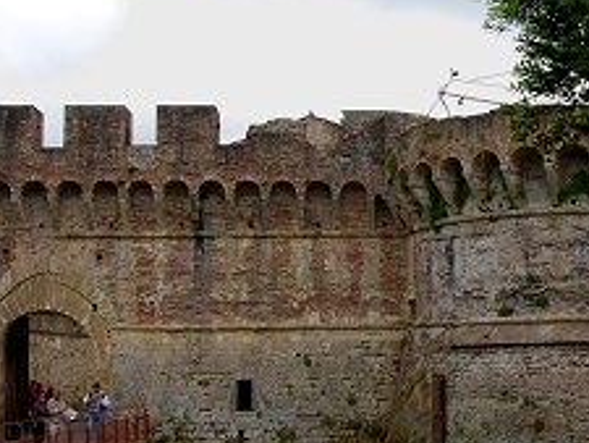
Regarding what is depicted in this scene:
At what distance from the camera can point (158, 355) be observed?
28298 millimetres

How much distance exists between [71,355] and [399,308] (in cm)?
1198

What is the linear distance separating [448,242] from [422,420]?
347 cm

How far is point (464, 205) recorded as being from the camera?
26070 mm

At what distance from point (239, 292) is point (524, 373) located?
20.5 feet

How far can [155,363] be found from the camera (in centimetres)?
2826

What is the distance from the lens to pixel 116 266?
1124 inches

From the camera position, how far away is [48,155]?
93.2ft

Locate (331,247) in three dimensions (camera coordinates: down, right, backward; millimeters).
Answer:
(518, 705, -28718)

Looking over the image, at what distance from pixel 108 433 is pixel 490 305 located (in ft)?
23.1

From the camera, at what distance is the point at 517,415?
2491 cm

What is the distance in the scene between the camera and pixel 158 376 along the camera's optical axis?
92.7ft

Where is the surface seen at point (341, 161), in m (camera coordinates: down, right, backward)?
(-1.17, 0.90, -28.64)

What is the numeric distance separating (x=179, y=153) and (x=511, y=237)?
6.91 m

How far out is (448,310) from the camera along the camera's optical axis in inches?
1032

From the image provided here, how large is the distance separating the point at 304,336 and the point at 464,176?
478cm

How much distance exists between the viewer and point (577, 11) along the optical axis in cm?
1114

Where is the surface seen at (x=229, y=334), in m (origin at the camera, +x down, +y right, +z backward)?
(2.21, -1.29, -28.45)
